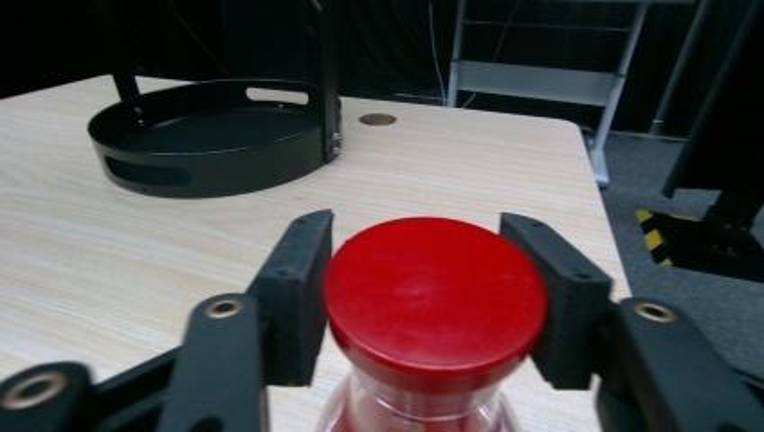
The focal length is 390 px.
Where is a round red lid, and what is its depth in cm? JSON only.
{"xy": [436, 292], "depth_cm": 7.2}
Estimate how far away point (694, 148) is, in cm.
109.8
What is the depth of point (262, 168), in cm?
34.0
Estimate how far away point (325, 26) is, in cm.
33.6
